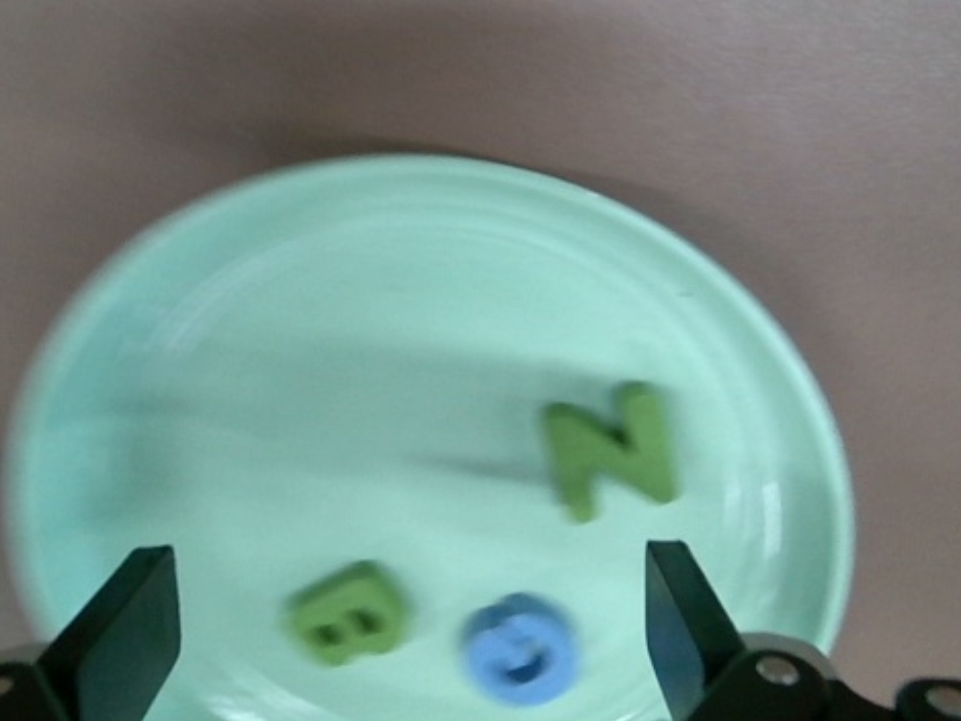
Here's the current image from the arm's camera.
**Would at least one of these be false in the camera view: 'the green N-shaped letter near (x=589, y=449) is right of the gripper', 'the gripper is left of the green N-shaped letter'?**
no

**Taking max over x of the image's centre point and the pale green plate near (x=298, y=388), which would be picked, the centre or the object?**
the centre

